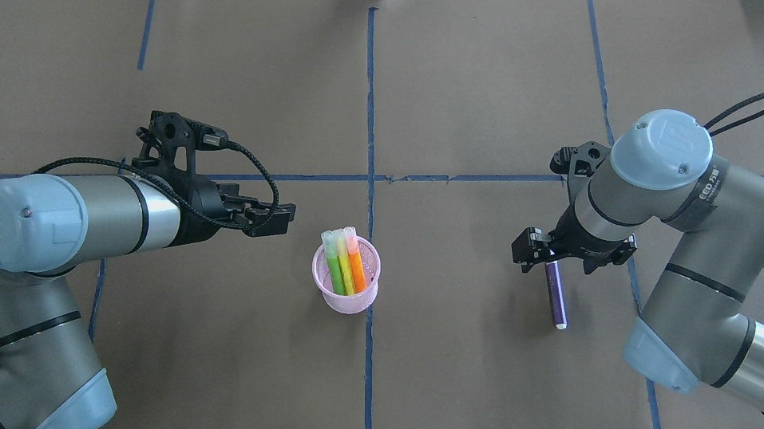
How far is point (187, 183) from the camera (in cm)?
54.7
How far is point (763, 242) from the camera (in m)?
0.51
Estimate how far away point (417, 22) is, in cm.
101.5
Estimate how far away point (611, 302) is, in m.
0.83
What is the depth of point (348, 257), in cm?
76.2
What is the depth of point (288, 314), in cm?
81.8
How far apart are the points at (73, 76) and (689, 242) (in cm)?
97.9
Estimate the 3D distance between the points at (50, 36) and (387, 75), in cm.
60.2
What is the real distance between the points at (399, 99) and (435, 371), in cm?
45.7
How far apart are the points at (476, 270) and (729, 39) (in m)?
0.65
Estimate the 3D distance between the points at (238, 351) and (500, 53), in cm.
66.7
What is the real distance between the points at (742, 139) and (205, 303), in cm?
90.7
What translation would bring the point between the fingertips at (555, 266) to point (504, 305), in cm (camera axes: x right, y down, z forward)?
-6.9, 5.7, 2.2
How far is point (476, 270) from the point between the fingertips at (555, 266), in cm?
11.5
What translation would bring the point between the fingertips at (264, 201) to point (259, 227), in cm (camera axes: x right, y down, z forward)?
1.7, 3.7, -11.0
